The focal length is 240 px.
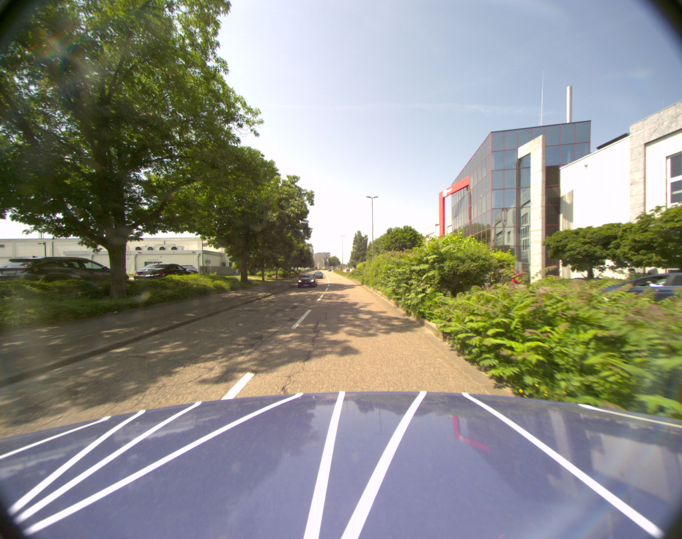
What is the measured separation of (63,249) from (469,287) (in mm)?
64896

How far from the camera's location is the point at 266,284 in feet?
84.4

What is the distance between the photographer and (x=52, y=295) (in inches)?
318

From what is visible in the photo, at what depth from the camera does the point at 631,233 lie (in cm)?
1407

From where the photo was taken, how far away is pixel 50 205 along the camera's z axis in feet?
27.2

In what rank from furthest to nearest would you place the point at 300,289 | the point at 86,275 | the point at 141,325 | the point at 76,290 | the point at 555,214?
1. the point at 555,214
2. the point at 300,289
3. the point at 86,275
4. the point at 76,290
5. the point at 141,325

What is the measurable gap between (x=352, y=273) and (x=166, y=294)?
31.7m

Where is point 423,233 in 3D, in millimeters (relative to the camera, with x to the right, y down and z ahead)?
(20334, -9647, 60220)

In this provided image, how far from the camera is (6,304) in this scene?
685 cm

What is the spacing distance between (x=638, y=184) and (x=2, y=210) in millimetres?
36551

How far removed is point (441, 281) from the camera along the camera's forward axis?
626cm

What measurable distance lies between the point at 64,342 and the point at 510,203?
39.2 m

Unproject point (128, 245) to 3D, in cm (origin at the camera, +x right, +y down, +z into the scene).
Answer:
(-865, -110, 969)

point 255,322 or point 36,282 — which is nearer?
point 255,322

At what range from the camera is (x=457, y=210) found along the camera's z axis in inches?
1703

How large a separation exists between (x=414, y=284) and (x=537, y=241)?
26699 millimetres

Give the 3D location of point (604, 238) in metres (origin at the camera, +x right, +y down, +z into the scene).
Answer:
(18.78, -2.37, 17.14)

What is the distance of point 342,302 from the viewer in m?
12.4

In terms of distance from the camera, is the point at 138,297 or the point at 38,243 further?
the point at 38,243

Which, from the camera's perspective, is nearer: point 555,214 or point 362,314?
point 362,314

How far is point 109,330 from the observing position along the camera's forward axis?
6.66 metres

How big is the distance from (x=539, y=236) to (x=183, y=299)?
32.5 m

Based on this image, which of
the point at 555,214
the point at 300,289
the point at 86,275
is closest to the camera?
the point at 86,275
